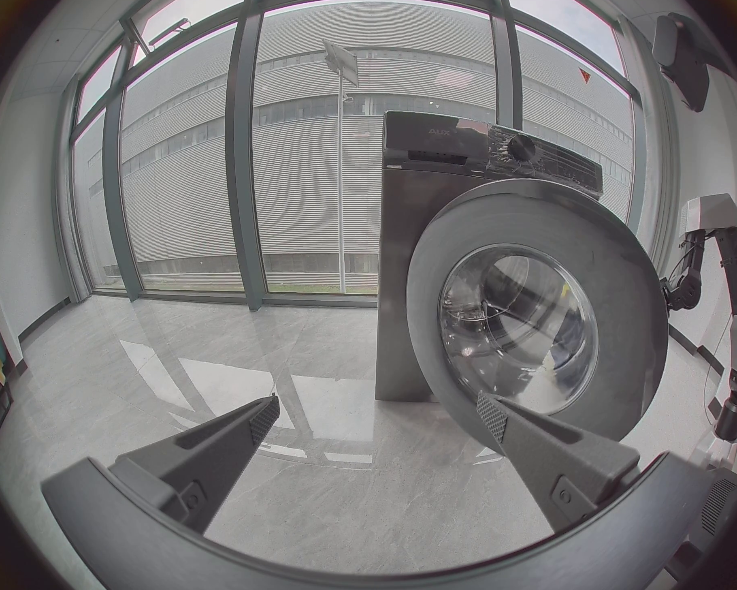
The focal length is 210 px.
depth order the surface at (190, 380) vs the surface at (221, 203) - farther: The surface at (221, 203).
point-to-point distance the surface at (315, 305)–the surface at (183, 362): 0.811 meters.
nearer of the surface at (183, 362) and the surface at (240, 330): The surface at (183, 362).
